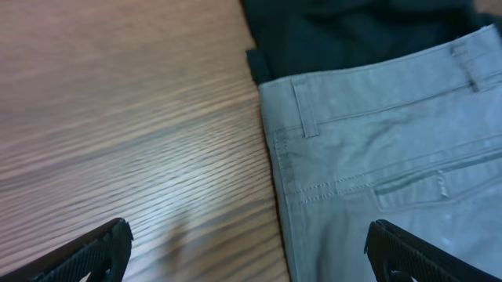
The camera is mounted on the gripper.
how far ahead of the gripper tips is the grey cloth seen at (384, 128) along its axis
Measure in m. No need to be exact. 0.11 m
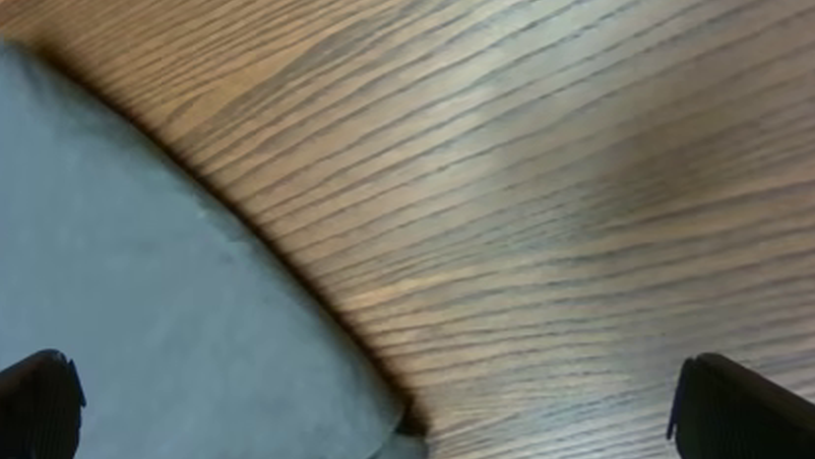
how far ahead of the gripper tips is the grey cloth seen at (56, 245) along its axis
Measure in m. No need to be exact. 0.22 m
